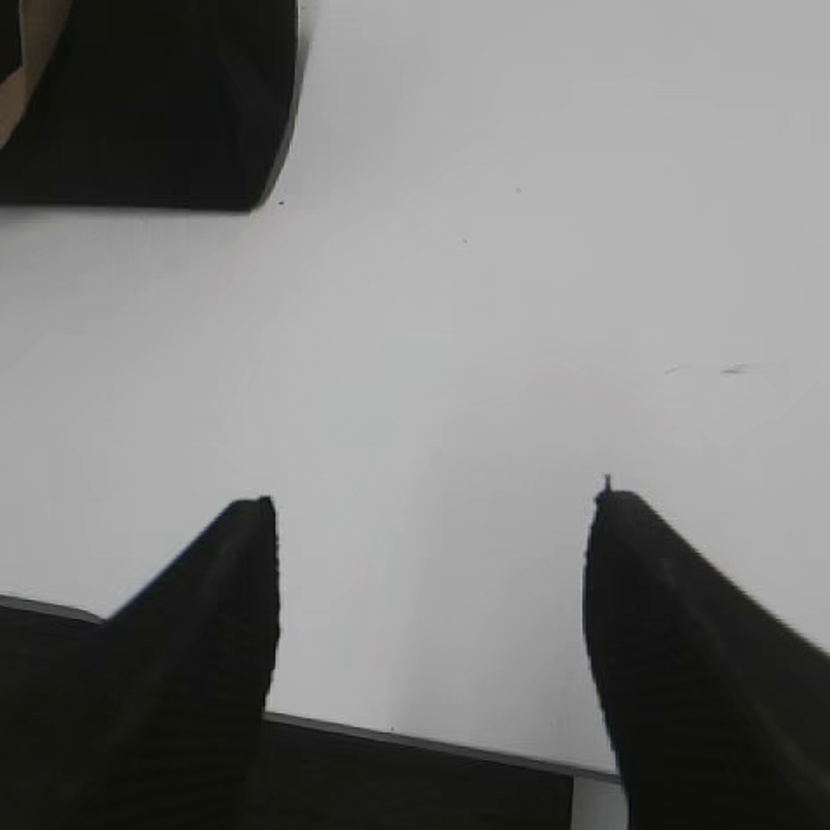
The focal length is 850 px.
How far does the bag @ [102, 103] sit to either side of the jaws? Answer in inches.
5.6 in left or so.
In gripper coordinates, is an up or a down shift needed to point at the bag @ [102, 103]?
Move the gripper up.
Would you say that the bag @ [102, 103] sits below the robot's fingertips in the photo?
No.
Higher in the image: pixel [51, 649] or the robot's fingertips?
The robot's fingertips are higher in the image.
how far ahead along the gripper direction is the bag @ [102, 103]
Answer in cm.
Still 30.4 cm.
